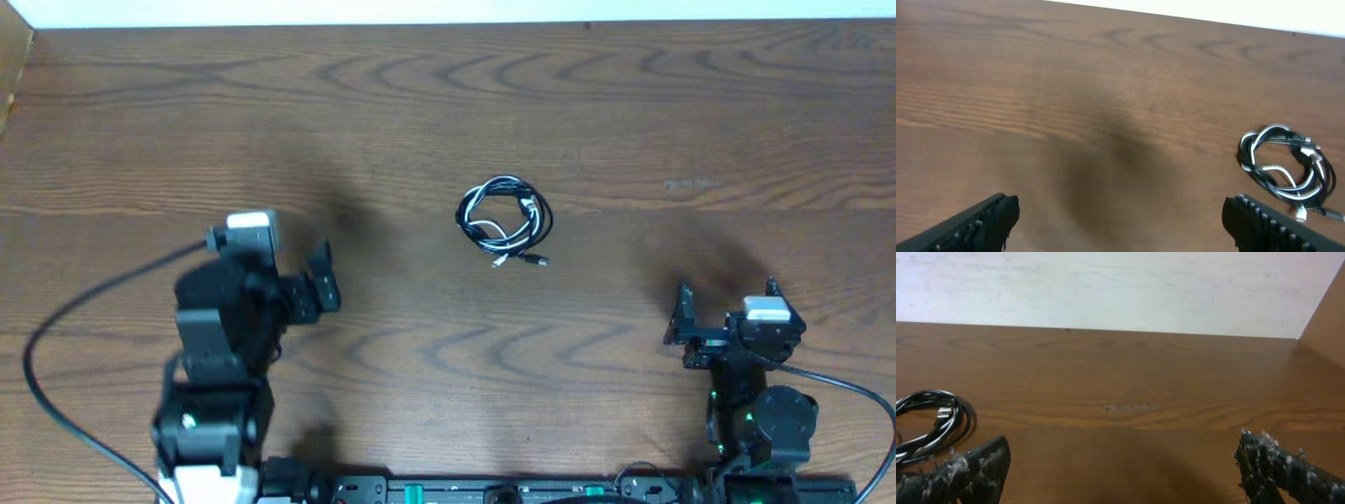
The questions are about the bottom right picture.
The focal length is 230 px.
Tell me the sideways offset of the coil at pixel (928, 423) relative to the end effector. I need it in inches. Around 10.0 in left.
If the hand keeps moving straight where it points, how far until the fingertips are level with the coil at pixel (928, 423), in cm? 17.3 cm or so.
